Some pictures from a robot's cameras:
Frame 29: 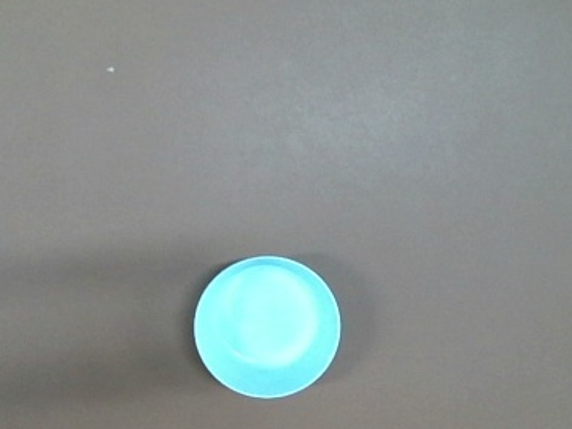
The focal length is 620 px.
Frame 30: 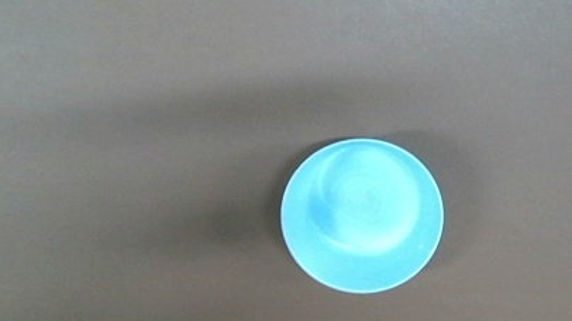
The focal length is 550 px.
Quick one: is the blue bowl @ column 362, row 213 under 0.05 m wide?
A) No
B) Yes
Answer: A) No
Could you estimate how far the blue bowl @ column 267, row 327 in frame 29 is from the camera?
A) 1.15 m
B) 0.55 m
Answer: B) 0.55 m
